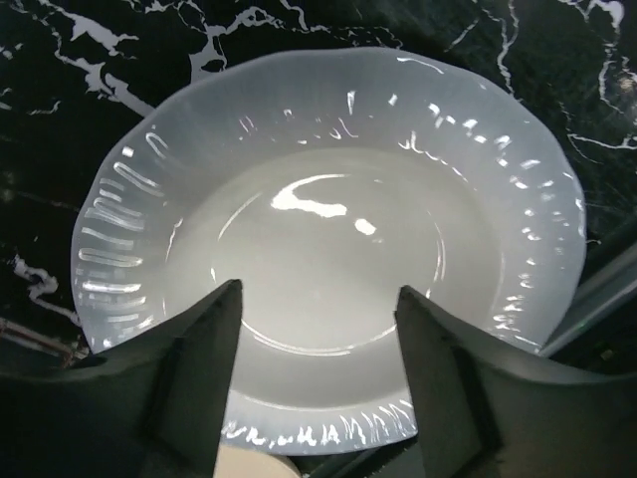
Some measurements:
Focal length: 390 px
Q1. In this picture, how far from the camera is point (39, 285)?
[A] 9.3cm
[B] 19.2cm
A1. B

Q2. nearer the camera? point (482, 429) or the plate at (328, 218)
[A] point (482, 429)
[B] the plate at (328, 218)
A2. A

Q3. nearer the camera? point (71, 53) or point (206, 85)
[A] point (206, 85)
[B] point (71, 53)
A3. A

Q4. For point (291, 95) and point (319, 278), whose distance to the camera is larger?
[A] point (291, 95)
[B] point (319, 278)
A4. B

Q5. What's the camera depth reading for point (390, 180)?
[A] 8.1cm
[B] 64.7cm
[C] 16.2cm
[D] 32.4cm
A5. C

Q6. Distance between point (39, 285) and the plate at (328, 218) please
[A] 32.0cm
[B] 14.9cm
[C] 46.9cm
[D] 21.8cm
A6. B

